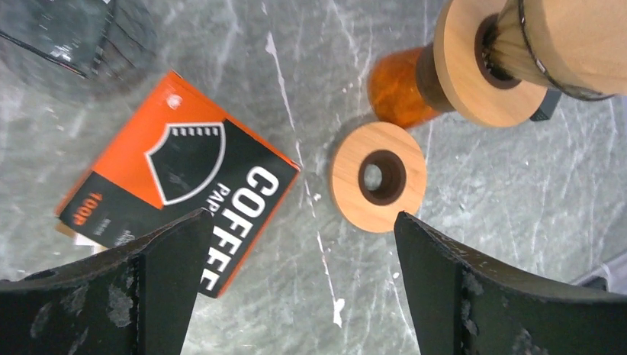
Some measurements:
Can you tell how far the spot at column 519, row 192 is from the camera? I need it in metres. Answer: 0.475 metres
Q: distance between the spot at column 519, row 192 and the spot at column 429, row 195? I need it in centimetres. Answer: 16.5 centimetres
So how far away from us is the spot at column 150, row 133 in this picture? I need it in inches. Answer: 9.7 inches
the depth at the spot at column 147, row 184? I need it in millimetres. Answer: 247 millimetres
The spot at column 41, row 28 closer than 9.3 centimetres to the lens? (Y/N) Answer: N
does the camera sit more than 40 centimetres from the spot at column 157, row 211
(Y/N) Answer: N
